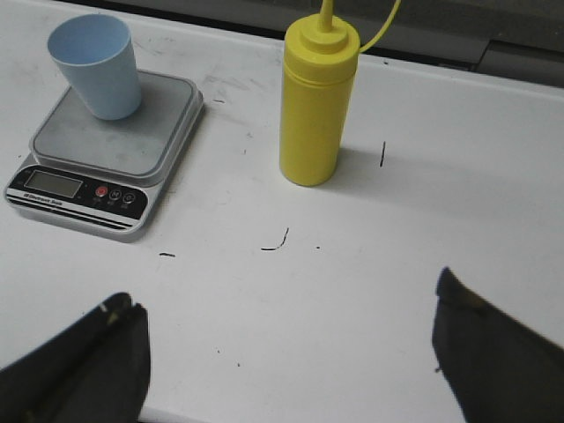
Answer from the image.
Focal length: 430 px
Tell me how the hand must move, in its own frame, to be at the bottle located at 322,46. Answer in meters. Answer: 0.028 m to the right, 0.065 m up and 0.258 m forward
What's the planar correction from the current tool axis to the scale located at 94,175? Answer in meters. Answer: 0.194 m to the left and 0.061 m down
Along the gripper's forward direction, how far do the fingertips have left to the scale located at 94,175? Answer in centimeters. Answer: 32.7 cm
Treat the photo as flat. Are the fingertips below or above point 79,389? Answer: above
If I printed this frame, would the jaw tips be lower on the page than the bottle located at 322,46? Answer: yes
